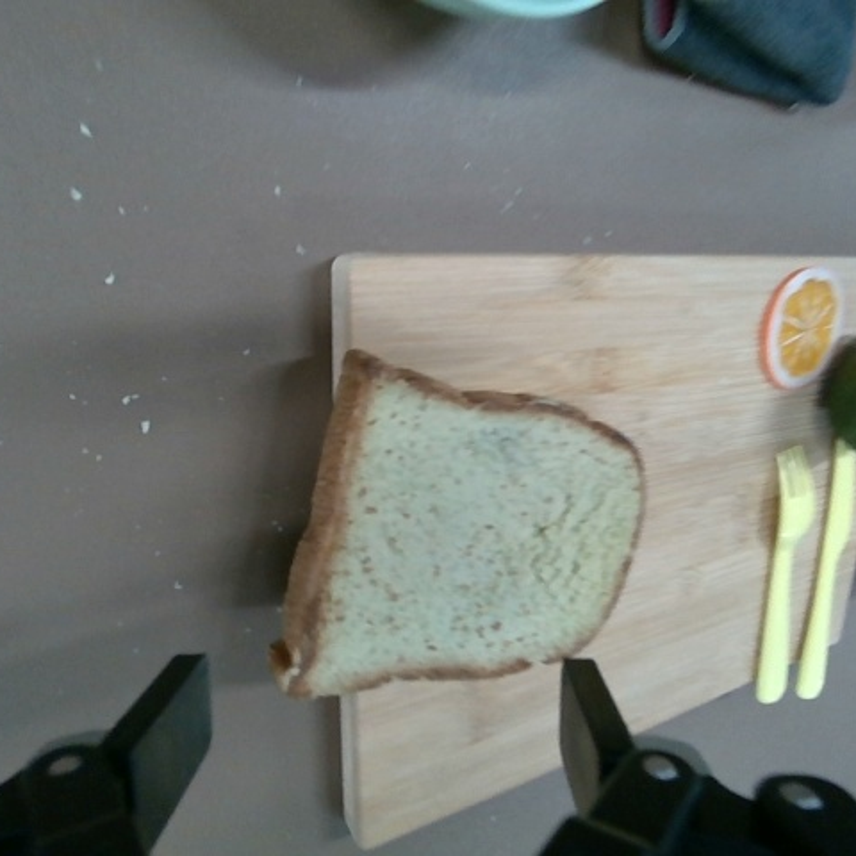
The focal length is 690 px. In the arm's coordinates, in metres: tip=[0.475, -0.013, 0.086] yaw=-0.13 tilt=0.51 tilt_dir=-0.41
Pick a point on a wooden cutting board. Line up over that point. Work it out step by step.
Wooden cutting board: pixel (699, 357)
Where the gripper would land: (299, 572)
Gap right in the picture ≈ 0.189 m
Gap up in the picture ≈ 0.053 m
Picture right, in the arm's axes = (cos(yaw), sin(yaw)) = (cos(-0.13), sin(-0.13)) = (0.992, -0.130)
Picture up, in the arm's axes = (-sin(yaw), cos(yaw)) = (0.130, 0.992)
Move = gap right × picture right + gap up × picture up = 0.189 × (0.992, -0.130) + 0.053 × (0.130, 0.992) = (0.194, 0.028) m
Target = tip + move = (0.475, -0.013) + (0.194, 0.028) = (0.669, 0.015) m
Distance to move = √(0.194² + 0.028²) = 0.196 m
Already lined up (within 0.02 m)? 0.196 ≥ 0.02, so no
